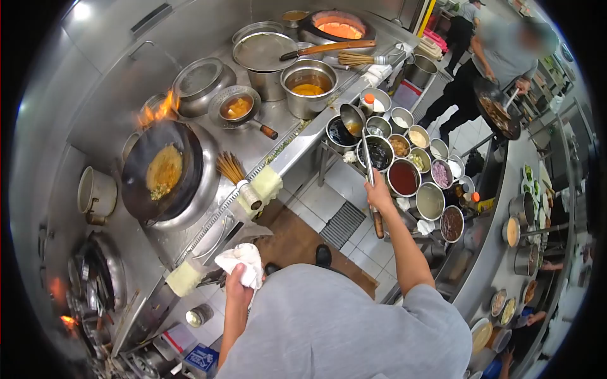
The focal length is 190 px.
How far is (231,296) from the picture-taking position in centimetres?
37.1

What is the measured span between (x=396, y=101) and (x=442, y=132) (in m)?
0.65

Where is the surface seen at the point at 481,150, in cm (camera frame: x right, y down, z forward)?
(230.4, -51.5, 171.9)

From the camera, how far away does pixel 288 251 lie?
1.49 metres

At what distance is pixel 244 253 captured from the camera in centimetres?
41.7

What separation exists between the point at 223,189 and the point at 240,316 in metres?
0.58

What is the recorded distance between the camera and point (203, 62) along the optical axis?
84.4 centimetres

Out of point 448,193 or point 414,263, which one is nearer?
point 414,263

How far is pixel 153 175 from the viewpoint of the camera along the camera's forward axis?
708 millimetres

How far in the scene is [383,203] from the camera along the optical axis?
1.603 ft

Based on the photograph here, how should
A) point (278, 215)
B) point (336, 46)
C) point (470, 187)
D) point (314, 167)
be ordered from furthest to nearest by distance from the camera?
point (278, 215), point (314, 167), point (470, 187), point (336, 46)

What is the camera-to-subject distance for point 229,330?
0.35m

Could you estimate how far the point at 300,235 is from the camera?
1524 mm

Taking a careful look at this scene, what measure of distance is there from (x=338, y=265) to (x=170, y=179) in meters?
1.29

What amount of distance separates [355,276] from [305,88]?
4.603 ft

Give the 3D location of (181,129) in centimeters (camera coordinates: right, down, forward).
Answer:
(-51.2, -24.9, 64.6)

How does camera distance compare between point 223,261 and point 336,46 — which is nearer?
point 223,261

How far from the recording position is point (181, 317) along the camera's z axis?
52.65 inches

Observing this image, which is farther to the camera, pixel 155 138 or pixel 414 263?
pixel 155 138

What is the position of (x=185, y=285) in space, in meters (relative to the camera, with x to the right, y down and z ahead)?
(-0.542, 0.430, 0.663)

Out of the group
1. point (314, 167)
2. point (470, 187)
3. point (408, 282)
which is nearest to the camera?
point (408, 282)

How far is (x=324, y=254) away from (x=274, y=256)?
0.40m

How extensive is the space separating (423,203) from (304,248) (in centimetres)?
101.6
